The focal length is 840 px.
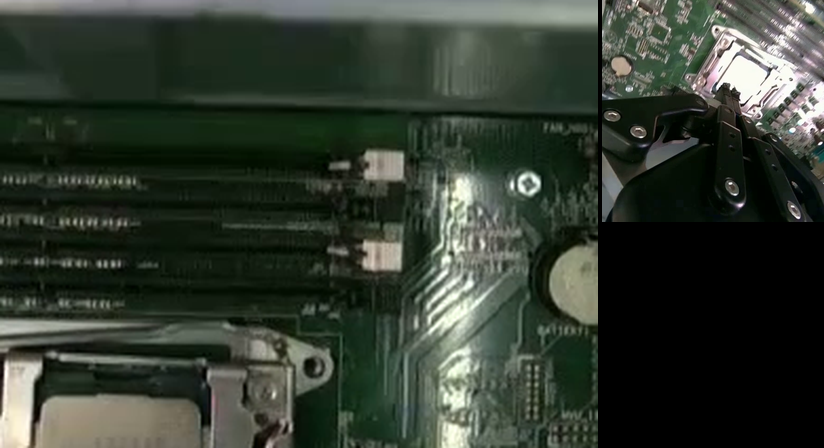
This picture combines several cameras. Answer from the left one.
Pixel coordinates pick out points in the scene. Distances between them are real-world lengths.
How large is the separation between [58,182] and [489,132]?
0.108 m

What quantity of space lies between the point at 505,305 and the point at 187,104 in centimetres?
9.4

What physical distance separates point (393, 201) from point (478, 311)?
40 millimetres

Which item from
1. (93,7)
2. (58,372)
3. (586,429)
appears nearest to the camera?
(93,7)

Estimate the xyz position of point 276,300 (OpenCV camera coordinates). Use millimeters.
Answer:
(-6, 19, 210)

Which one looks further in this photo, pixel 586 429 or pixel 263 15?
pixel 586 429

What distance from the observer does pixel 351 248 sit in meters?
0.203

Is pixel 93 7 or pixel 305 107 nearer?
pixel 93 7

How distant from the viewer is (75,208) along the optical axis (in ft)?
0.659

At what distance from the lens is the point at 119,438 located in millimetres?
198

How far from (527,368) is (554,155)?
5.4 cm

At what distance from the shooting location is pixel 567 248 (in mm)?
218

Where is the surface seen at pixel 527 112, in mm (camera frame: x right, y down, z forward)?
(55, -28, 217)

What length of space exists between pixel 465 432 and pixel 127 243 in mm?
96

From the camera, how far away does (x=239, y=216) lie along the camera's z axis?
207 mm

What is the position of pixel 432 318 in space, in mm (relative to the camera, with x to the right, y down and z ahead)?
(32, 23, 218)

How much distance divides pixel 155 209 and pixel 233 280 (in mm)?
26

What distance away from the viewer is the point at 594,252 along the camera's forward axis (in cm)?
21.9

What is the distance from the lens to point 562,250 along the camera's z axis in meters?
0.219

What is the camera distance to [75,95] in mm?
188

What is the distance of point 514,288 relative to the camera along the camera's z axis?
0.222 metres

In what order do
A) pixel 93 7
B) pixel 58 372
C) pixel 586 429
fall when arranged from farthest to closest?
pixel 586 429 > pixel 58 372 > pixel 93 7
